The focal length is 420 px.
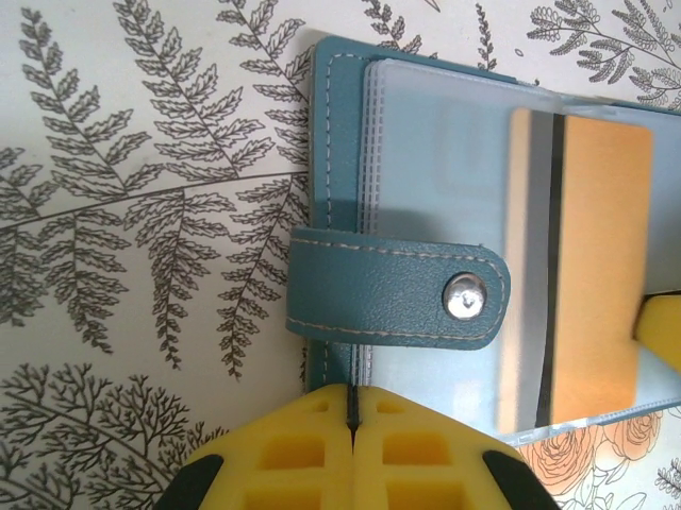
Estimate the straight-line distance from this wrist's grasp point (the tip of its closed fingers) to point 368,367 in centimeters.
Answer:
1.0

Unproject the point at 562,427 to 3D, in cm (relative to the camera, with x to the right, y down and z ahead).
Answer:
(6.6, 5.2, 12.4)

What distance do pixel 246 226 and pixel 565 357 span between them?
0.095 meters

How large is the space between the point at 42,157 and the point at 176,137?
0.90 inches

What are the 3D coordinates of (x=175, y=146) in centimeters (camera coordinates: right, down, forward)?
(-3.4, -2.2, 8.2)

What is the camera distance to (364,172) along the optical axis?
0.299ft

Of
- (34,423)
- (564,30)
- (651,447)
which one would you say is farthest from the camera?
(651,447)

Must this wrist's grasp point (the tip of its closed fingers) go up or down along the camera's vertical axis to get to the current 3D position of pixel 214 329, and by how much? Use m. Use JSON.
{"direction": "up", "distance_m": 0.019}

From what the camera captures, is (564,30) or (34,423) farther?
(564,30)

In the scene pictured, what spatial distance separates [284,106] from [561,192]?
0.252 ft

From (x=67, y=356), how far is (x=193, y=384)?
0.023 metres

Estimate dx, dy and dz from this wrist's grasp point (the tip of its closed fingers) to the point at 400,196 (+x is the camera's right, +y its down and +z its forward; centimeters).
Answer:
(1.1, -4.8, 0.0)

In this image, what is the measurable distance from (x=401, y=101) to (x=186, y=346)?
0.070 metres

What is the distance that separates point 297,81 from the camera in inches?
3.61

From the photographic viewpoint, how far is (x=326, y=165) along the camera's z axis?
0.295 feet

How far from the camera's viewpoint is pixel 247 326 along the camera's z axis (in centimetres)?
8.9

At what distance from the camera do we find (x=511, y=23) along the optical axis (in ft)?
0.386

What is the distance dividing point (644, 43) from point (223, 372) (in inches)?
6.83

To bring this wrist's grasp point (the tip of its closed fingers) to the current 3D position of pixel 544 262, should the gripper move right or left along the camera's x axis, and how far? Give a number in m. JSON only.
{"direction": "right", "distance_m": 0.052}

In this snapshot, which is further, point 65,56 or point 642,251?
point 642,251

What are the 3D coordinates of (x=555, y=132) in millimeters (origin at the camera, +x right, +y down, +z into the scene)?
(56, -33, 110)

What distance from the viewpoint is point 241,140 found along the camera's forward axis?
0.087 metres

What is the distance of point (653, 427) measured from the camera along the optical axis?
154 mm

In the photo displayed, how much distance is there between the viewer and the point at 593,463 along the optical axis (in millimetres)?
140

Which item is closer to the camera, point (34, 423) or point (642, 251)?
point (34, 423)

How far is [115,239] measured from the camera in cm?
7.8

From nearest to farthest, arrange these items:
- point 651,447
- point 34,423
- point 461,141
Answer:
1. point 34,423
2. point 461,141
3. point 651,447
